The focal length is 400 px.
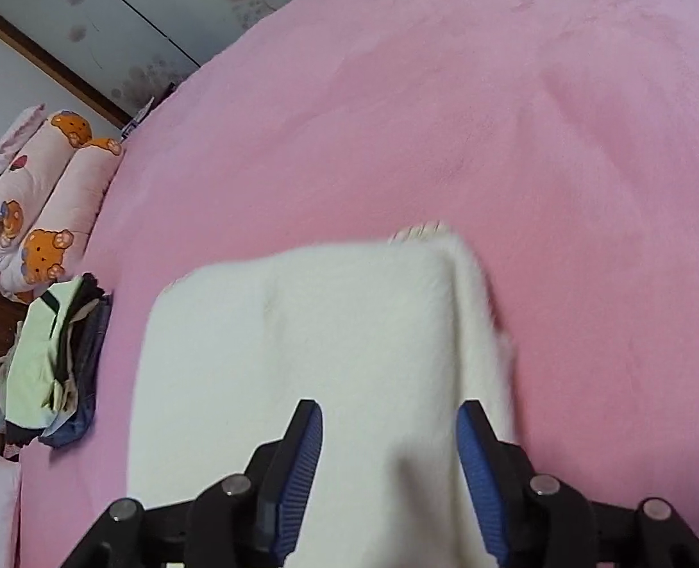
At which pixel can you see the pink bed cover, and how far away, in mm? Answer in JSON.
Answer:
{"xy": [612, 155], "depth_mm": 207}

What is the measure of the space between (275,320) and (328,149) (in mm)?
215

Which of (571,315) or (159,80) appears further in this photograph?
(159,80)

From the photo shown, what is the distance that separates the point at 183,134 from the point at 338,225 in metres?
0.696

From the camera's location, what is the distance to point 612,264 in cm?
18.5

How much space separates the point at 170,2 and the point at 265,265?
2066 millimetres

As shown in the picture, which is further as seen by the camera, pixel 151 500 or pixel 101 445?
pixel 101 445

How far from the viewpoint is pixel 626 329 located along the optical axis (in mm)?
167

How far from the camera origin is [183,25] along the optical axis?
1626mm

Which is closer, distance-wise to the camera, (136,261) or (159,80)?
(136,261)

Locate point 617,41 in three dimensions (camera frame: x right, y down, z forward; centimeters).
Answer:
(22.4, -21.8, 23.7)

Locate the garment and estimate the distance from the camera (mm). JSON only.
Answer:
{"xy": [324, 341], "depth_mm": 237}

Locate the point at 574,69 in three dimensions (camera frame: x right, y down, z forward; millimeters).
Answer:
(179, -182, 252)

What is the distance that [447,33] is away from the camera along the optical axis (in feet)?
1.251

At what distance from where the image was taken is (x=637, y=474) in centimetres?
13.5

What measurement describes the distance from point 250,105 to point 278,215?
1.163ft

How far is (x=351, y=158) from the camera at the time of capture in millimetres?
364

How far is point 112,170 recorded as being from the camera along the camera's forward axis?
1.272m

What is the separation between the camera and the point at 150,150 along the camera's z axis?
3.263 ft
